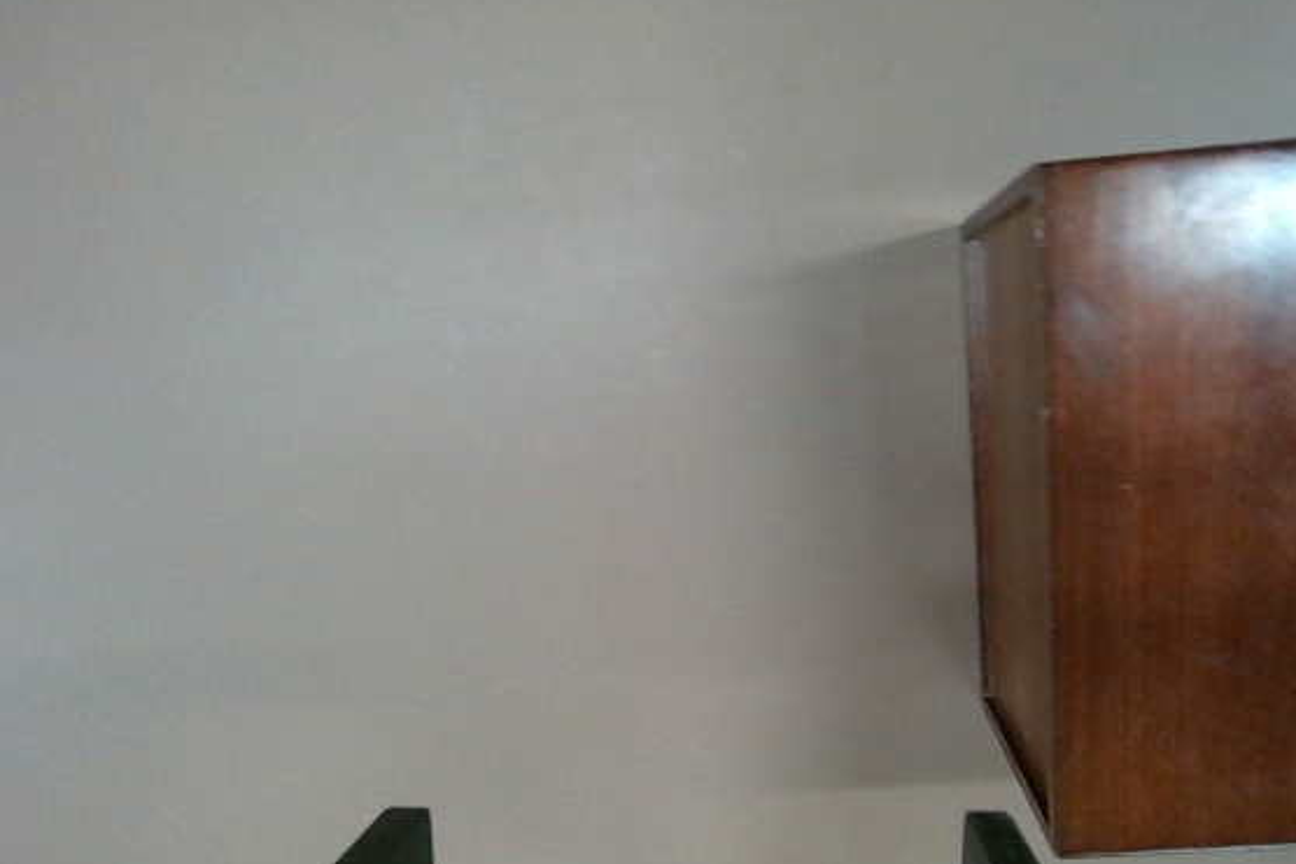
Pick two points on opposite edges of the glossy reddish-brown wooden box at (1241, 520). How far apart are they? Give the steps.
True span ≈ 33.5 cm
Edge pixels: (1225, 149), (1256, 842)
Apparent span = √((1256 − 1225)² + (842 − 149)²) = 694 px
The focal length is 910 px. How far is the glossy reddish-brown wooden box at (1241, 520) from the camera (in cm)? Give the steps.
Depth = focal length × true span ÷ apparent span = 910 × 33.5 ÷ 694 = 43.9 cm
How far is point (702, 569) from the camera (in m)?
0.663
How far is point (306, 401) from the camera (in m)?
0.658
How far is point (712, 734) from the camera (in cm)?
68.6
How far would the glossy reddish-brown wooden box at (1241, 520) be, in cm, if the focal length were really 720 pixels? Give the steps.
Depth = focal length × true span ÷ apparent span = 720 × 33.5 ÷ 694 = 34.8 cm
